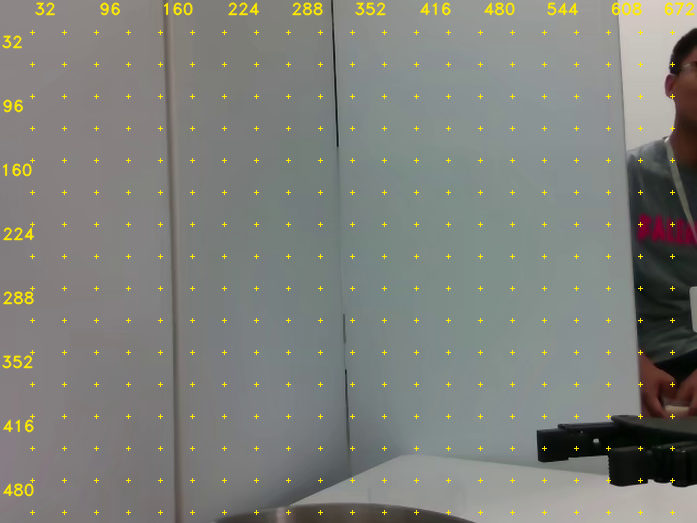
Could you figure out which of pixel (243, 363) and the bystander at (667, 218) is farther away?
bystander at (667, 218)

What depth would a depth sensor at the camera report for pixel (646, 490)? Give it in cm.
73.3

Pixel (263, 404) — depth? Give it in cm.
74.3

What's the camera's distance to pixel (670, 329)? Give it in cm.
116.8

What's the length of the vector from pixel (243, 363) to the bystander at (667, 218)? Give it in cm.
81.5

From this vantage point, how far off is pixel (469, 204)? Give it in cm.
89.8

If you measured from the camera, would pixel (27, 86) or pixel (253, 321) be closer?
pixel (27, 86)

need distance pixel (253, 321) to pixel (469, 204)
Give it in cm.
34.8

